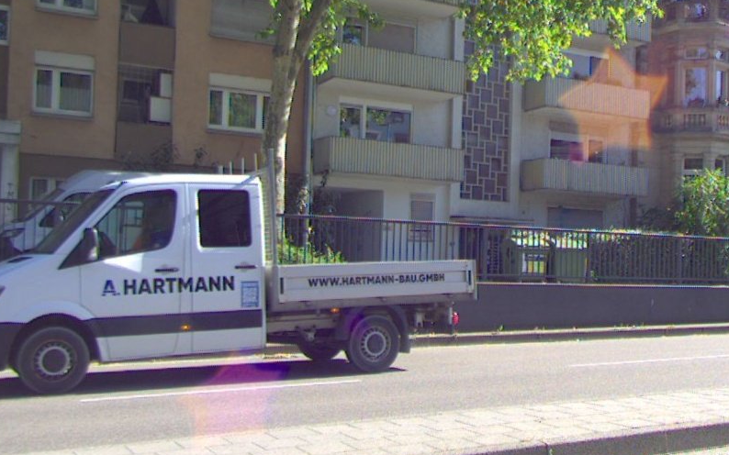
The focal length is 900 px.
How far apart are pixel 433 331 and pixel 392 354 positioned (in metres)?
0.87

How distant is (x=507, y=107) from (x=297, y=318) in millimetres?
22105

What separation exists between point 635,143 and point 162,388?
1090 inches

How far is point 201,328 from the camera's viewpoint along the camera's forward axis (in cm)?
1044

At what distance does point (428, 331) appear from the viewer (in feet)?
38.0

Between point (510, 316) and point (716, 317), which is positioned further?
point (716, 317)

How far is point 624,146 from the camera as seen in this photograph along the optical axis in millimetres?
34011

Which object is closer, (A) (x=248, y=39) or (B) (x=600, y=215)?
(A) (x=248, y=39)

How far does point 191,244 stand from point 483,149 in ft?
71.4

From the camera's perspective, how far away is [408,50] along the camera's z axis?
28.7 meters

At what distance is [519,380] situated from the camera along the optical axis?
955cm

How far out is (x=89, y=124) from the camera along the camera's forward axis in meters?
26.2

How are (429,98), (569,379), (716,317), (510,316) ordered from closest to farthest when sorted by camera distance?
(569,379) < (510,316) < (716,317) < (429,98)

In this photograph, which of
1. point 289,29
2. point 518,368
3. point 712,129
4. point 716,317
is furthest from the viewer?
point 712,129

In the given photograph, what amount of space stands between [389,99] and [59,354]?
2103cm

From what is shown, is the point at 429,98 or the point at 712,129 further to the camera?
the point at 712,129

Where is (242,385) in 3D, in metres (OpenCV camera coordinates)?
(-1.22, 1.56, 9.45)

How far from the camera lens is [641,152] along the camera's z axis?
34.0 meters

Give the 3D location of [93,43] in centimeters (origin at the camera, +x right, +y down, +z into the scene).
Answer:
(-748, -493, 2629)

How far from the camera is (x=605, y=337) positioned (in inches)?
578

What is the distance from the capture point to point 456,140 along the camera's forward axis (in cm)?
3081

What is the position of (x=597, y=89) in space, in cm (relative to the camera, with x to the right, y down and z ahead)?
(836, -475, 3173)

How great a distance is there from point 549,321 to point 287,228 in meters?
7.07
